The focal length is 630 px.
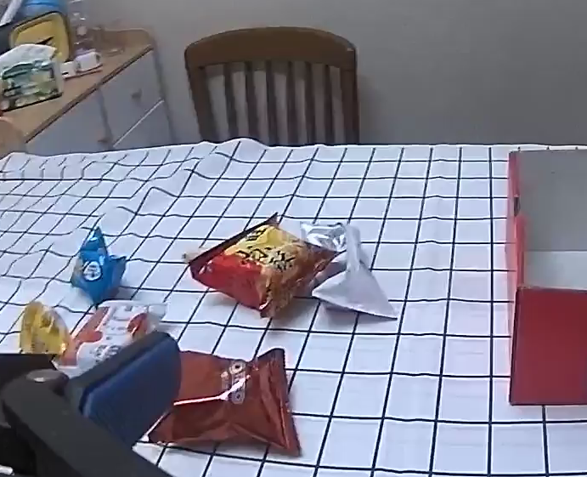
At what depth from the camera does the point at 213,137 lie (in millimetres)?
1621

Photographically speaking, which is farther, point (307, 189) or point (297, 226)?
point (307, 189)

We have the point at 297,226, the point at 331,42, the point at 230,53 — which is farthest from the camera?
the point at 230,53

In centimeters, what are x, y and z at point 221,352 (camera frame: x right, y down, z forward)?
(-6.4, 9.8, 54.2)

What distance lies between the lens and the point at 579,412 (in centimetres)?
41.3

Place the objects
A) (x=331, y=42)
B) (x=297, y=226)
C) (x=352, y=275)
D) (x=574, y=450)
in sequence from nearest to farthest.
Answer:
(x=574, y=450) → (x=352, y=275) → (x=297, y=226) → (x=331, y=42)

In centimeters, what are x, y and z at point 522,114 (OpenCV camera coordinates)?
(55.6, -30.1, 145.2)

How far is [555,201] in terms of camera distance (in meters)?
0.557

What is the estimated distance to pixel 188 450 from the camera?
0.450m

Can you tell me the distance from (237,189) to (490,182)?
316 millimetres

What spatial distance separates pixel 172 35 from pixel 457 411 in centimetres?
132.7

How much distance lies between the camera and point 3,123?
3.323 feet

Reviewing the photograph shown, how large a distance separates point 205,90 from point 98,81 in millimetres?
332

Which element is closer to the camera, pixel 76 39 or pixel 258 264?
pixel 258 264

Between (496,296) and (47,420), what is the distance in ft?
1.694

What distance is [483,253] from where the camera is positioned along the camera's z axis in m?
0.605

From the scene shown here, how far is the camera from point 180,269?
0.662 meters

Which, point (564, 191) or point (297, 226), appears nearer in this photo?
point (564, 191)

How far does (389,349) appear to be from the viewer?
513 mm

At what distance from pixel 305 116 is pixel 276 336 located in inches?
40.75

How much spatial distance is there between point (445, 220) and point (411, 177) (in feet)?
0.370

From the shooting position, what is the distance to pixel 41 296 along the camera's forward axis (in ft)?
2.146

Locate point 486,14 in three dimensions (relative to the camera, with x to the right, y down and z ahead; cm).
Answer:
(43.6, -51.5, 134.8)
